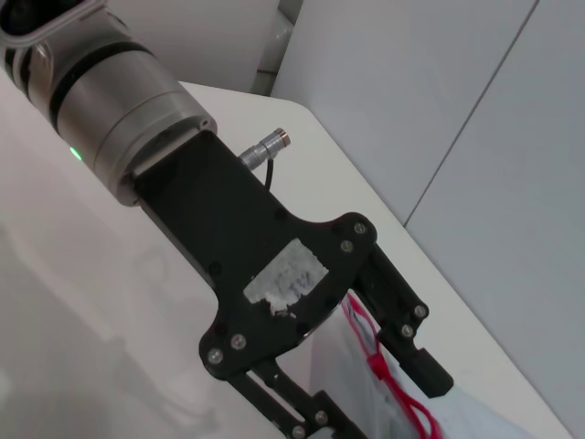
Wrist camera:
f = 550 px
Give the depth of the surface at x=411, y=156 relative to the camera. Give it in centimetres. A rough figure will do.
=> Somewhere near 59 cm.
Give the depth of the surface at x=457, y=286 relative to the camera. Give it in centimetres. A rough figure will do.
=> Somewhere near 54 cm.
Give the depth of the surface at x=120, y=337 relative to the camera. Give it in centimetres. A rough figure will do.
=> Somewhere near 35 cm.
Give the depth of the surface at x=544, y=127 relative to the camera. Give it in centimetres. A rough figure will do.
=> Somewhere near 46 cm.
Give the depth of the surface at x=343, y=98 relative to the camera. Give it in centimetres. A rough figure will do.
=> Somewhere near 71 cm.
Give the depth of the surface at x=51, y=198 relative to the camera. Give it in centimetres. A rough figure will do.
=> Somewhere near 43 cm.
